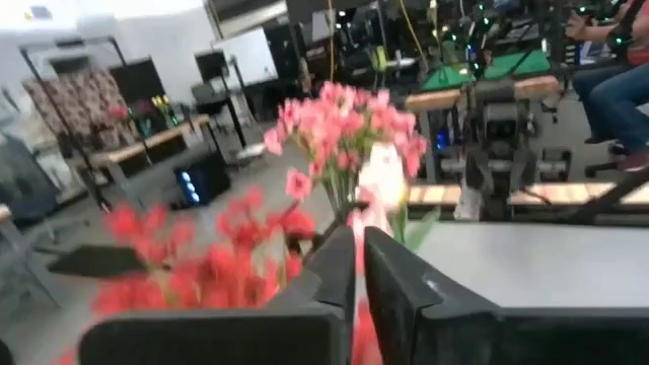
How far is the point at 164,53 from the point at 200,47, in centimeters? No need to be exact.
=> 53 centimeters or so.
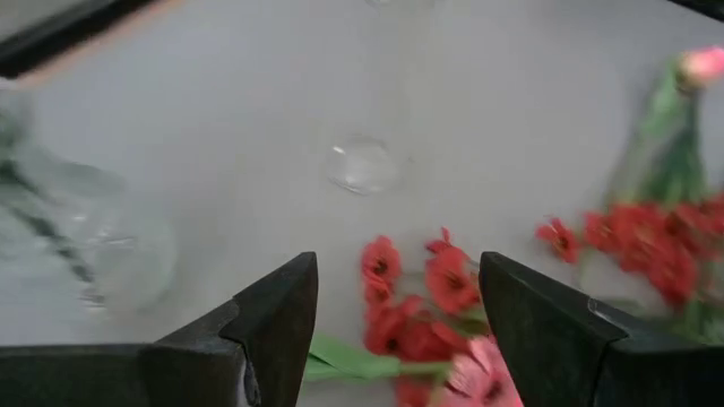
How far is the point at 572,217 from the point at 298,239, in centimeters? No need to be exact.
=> 21 centimeters or so.
